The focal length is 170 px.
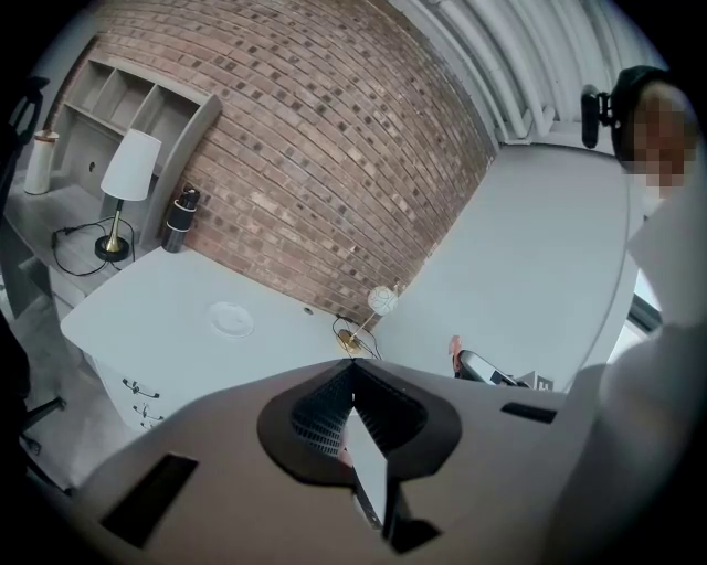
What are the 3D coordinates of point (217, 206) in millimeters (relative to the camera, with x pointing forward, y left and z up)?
(556, 563, 305)

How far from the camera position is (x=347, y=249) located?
0.874 meters

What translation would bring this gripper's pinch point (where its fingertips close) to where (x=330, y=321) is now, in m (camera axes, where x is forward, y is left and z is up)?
(0.820, 0.125, -0.188)

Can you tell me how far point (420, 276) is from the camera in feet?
3.732

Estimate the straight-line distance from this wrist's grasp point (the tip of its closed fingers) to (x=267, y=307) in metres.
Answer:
0.671

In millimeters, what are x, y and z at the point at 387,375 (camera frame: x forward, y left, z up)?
(82, -19, -52)

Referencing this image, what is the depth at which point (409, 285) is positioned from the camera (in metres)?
1.170

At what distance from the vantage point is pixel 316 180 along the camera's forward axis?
0.667 meters

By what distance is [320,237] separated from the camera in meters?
0.792

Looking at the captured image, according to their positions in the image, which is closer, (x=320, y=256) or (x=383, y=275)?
(x=320, y=256)

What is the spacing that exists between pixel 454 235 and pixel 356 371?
1.265m

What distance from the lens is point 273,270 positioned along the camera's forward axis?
0.775m

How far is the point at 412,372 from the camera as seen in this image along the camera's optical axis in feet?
0.277

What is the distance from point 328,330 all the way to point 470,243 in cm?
104.9

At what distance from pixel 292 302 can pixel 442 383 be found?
845 mm

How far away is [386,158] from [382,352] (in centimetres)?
118.7

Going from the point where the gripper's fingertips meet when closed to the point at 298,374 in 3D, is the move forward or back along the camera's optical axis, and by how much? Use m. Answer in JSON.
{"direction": "back", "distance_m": 0.026}

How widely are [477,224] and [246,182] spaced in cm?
136.3

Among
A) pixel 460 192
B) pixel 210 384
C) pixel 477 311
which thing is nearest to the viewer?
pixel 210 384

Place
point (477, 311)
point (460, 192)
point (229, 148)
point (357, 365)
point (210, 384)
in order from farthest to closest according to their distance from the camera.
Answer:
point (460, 192) → point (477, 311) → point (229, 148) → point (210, 384) → point (357, 365)

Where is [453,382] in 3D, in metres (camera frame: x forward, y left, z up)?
(0.067, -0.050, -0.051)

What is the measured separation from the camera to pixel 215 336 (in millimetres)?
383

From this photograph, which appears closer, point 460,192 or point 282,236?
point 282,236

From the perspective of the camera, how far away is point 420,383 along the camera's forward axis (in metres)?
0.070

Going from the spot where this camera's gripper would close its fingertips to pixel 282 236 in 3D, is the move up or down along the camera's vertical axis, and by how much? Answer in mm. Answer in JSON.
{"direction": "up", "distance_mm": 250}

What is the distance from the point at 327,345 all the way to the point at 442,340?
666 millimetres

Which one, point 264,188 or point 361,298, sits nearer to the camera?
point 264,188
